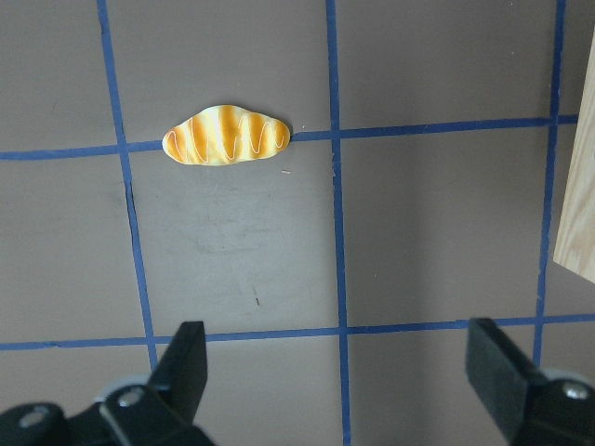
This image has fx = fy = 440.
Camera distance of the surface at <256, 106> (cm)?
47.7 cm
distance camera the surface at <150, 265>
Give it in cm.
52.2 cm
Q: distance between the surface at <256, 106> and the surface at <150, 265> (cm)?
22.7 cm
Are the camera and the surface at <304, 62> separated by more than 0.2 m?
yes
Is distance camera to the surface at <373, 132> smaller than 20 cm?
no
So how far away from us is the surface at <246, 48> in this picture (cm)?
46.4 cm
